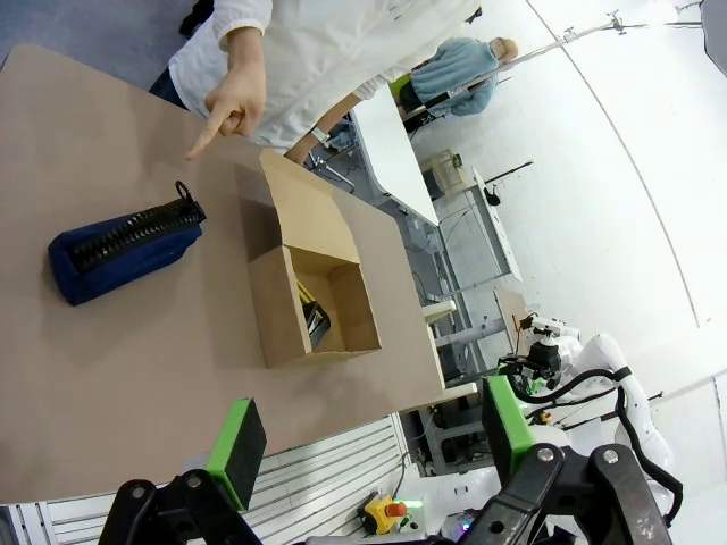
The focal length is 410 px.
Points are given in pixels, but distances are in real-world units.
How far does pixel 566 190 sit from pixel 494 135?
3.500 feet

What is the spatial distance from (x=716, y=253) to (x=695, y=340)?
2.947 ft

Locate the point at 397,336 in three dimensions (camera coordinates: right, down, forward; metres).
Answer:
(0.084, 0.151, 1.071)

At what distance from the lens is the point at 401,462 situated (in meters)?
1.11

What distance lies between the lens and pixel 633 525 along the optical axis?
6.3 cm

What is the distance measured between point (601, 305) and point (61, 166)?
4315mm

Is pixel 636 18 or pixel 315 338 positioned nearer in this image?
pixel 315 338

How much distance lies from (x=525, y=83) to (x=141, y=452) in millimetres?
5090

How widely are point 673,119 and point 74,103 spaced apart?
4.94 metres

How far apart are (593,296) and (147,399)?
4.20 metres

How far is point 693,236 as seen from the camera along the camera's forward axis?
3.19 m

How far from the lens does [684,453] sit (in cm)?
293.9

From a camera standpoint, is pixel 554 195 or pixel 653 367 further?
pixel 554 195

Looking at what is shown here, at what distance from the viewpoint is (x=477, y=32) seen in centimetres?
443.2

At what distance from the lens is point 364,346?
0.82 metres

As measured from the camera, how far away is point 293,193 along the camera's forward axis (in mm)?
739

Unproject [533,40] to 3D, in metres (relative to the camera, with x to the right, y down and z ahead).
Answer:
(2.013, -2.857, 4.067)

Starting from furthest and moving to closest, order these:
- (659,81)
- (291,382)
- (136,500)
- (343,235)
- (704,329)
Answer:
1. (659,81)
2. (704,329)
3. (343,235)
4. (291,382)
5. (136,500)

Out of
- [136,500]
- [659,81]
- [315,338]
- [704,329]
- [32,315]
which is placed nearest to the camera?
[136,500]

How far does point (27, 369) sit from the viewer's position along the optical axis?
31.6 centimetres

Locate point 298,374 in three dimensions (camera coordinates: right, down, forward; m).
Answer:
(-0.116, 0.165, 0.695)

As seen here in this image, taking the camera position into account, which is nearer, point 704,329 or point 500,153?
point 704,329

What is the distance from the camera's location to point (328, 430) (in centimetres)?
70.9
